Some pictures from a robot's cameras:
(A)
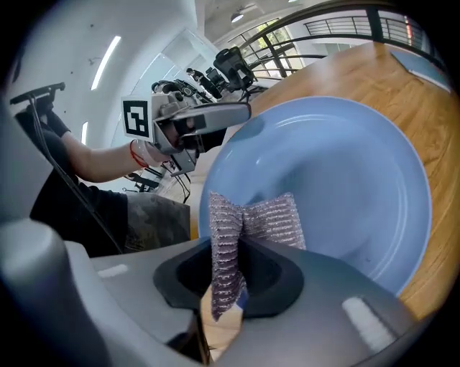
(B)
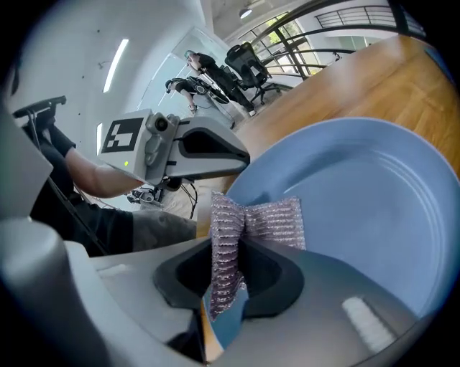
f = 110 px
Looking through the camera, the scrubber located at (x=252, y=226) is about 0.114 m away.
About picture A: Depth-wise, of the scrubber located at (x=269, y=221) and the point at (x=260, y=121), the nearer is the scrubber located at (x=269, y=221).
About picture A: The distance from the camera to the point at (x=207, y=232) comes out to 0.134 m.
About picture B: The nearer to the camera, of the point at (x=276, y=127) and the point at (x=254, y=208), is the point at (x=254, y=208).
